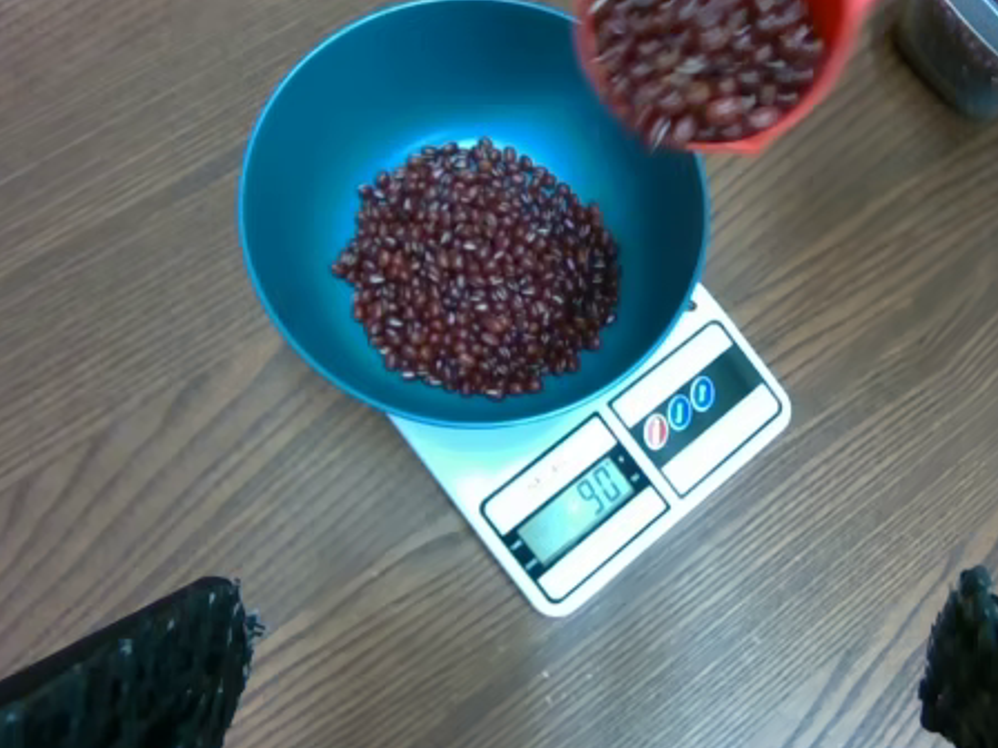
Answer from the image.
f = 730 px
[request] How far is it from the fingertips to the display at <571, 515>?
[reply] The fingertips are 0.227 metres from the display at <571, 515>.
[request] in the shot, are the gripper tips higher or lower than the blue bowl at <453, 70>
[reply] In the shot, the gripper tips appear lower than the blue bowl at <453, 70>.
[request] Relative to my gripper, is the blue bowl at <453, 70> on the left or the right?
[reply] Left!
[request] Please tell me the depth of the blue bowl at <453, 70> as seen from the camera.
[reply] Depth: 0.302 metres.
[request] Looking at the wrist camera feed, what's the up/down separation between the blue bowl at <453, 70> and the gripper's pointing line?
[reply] Jog 0.050 metres up.
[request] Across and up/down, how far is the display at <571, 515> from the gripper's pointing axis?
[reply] To line the gripper up with the display at <571, 515> in its own frame, it should move 0.014 metres left and 0.128 metres down.
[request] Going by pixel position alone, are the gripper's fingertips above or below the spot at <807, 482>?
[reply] The gripper's fingertips appear below the spot at <807, 482> in the image.
